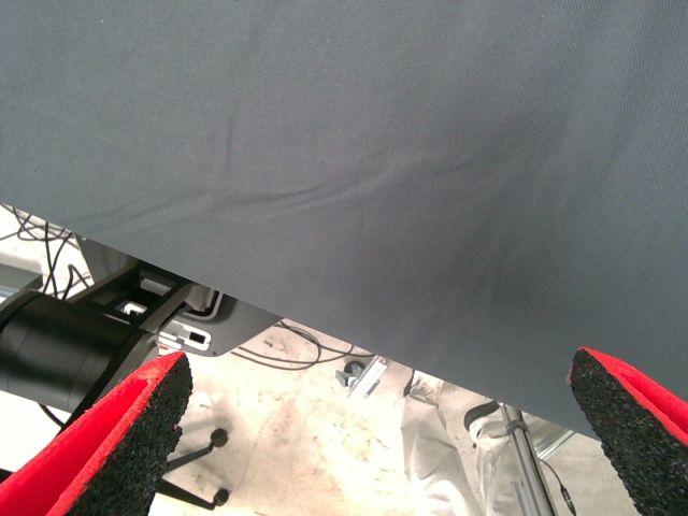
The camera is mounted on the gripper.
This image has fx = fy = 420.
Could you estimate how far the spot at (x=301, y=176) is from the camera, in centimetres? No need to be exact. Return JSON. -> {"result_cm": 22}
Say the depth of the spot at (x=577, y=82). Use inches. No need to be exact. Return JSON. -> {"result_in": 7}
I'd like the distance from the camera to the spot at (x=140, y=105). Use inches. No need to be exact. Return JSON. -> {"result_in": 8}
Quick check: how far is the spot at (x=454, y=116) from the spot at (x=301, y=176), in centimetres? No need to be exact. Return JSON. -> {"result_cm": 8}
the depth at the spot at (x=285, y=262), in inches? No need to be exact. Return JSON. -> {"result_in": 10}
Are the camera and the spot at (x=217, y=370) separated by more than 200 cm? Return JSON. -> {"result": false}
